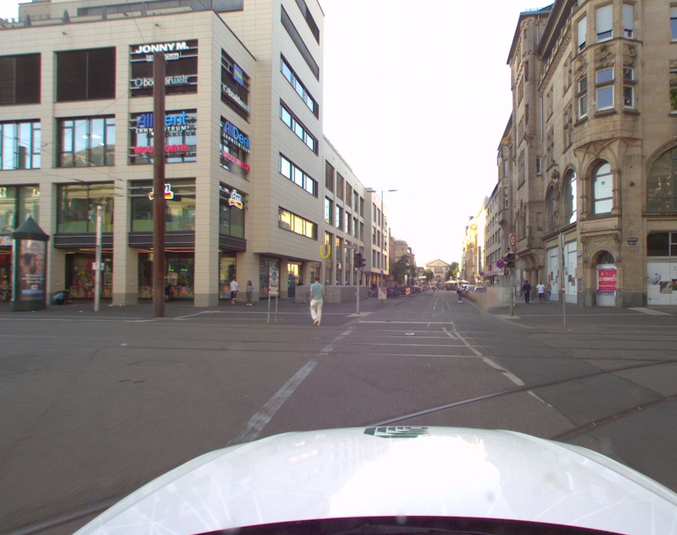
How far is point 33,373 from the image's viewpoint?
296 inches

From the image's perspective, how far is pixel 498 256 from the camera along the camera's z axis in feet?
189

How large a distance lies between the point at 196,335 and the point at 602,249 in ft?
68.3

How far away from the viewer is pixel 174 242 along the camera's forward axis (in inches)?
1049

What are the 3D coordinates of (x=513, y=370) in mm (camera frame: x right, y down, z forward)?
(3295, 1907, 6914)

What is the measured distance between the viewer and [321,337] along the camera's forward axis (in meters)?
12.1

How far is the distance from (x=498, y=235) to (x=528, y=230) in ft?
91.2

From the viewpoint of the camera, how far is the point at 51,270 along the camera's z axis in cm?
2890

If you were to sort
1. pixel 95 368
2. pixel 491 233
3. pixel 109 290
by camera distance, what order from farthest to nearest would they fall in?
pixel 491 233, pixel 109 290, pixel 95 368

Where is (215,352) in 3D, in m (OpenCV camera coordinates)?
(-2.84, 1.99, 9.74)

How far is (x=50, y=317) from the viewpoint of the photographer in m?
20.6

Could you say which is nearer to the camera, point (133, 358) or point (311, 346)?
point (133, 358)

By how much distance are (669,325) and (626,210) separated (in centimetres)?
776

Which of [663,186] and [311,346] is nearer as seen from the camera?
[311,346]

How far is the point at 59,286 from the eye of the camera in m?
29.4

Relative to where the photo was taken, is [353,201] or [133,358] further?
[353,201]

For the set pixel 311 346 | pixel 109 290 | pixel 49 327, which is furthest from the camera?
pixel 109 290

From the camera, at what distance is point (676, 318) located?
15880 millimetres

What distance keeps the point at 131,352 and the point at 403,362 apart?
6477 millimetres

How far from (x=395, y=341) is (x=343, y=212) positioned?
4804 cm

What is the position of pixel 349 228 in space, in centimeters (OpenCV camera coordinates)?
(205, -609, 6286)

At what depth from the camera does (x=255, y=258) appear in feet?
103

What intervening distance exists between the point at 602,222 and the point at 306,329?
17286 millimetres
